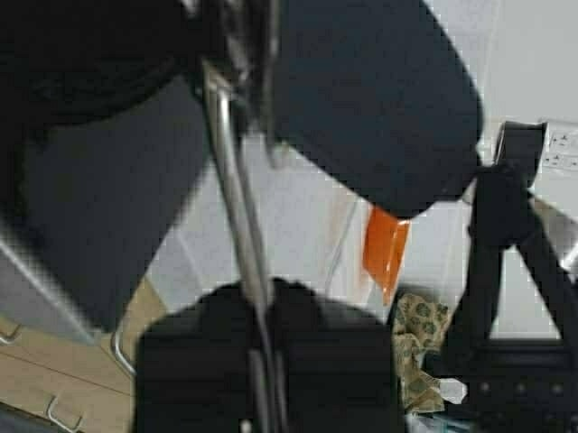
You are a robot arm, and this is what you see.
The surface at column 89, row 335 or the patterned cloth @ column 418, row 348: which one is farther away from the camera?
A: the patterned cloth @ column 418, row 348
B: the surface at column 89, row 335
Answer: A
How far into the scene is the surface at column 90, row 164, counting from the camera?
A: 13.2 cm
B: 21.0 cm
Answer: B
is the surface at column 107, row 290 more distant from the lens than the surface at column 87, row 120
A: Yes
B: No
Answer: A
